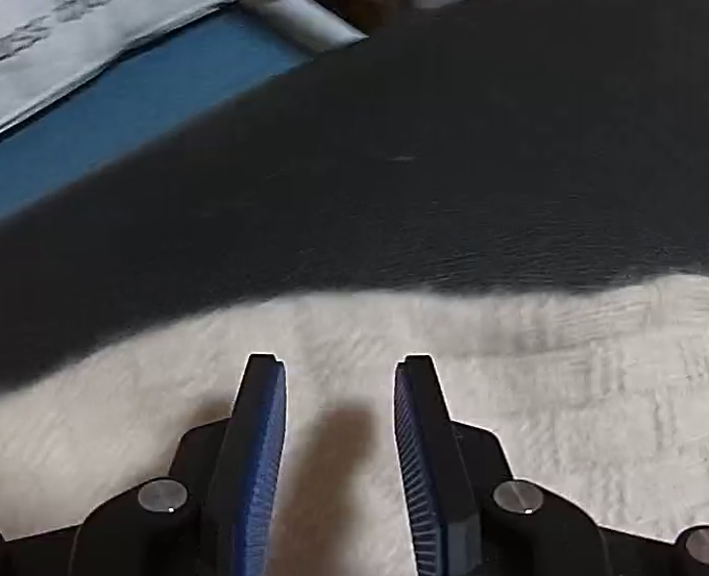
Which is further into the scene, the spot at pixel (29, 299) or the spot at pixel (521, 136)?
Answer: Of the two, the spot at pixel (29, 299) and the spot at pixel (521, 136), the farther is the spot at pixel (521, 136).
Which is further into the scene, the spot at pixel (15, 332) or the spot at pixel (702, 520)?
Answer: Of the two, the spot at pixel (15, 332) and the spot at pixel (702, 520), the farther is the spot at pixel (15, 332).
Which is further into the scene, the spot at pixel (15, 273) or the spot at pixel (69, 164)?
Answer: Of the two, the spot at pixel (15, 273) and the spot at pixel (69, 164), the farther is the spot at pixel (69, 164).
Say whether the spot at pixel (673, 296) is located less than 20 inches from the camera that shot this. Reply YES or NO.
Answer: YES
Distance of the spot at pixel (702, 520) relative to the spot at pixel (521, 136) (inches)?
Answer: The vector from the spot at pixel (521, 136) to the spot at pixel (702, 520) has a length of 5.8 inches.
